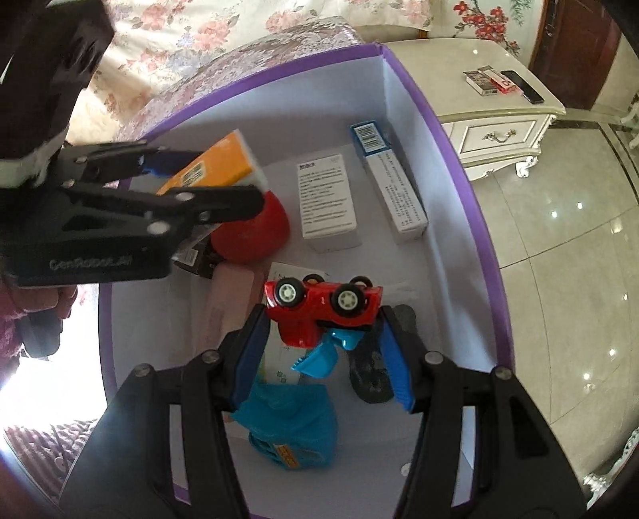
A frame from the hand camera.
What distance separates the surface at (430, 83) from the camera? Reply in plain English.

The estimated depth of the surface at (430, 83) from the camera is 53.1 cm.

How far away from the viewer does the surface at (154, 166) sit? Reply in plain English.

As far as I can tell, the surface at (154, 166) is 12.6 cm from the camera.

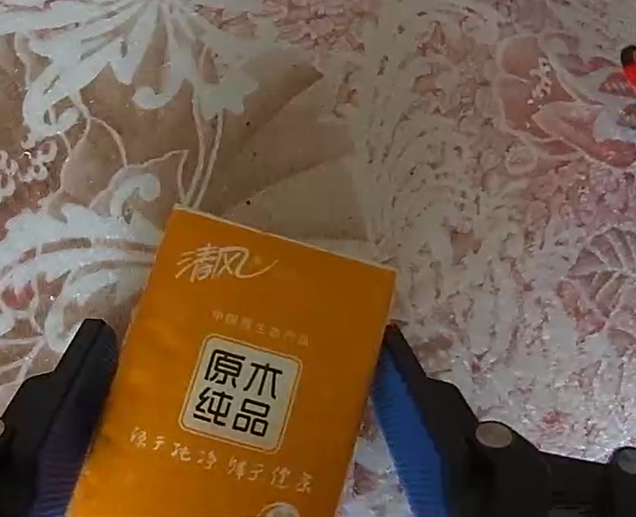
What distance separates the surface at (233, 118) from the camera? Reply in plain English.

The estimated depth of the surface at (233, 118) from the camera is 14.3 cm.

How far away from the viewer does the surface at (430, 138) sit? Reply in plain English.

As far as I can tell, the surface at (430, 138) is 15.3 cm from the camera.

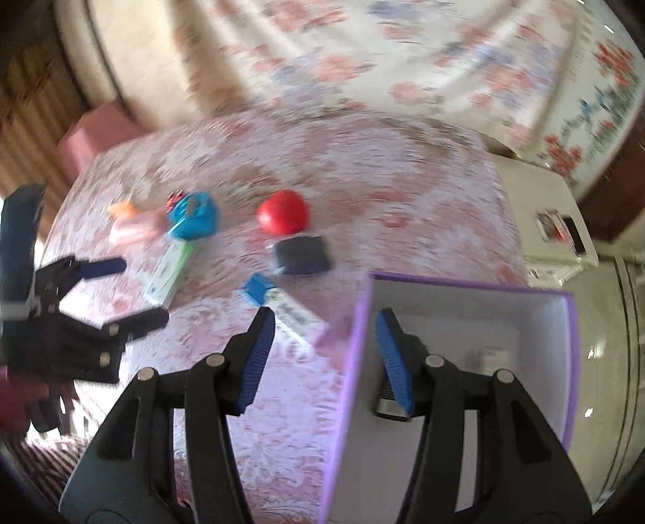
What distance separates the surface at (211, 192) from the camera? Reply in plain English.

The estimated depth of the surface at (211, 192) from the camera is 40.7 cm.

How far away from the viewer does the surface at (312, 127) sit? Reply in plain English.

As far as I can tell, the surface at (312, 127) is 47.9 cm from the camera.

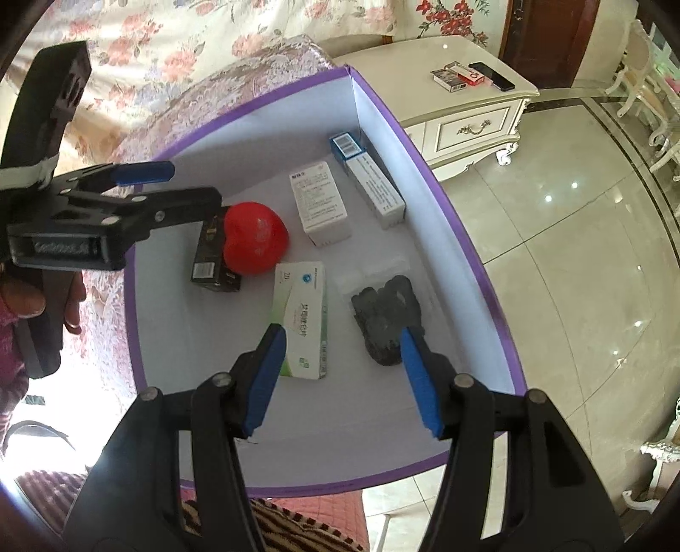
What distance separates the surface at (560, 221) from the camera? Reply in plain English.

The estimated depth of the surface at (560, 221) from the camera is 87.3 cm.

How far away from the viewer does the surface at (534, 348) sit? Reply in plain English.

As far as I can tell, the surface at (534, 348) is 75.8 cm from the camera.

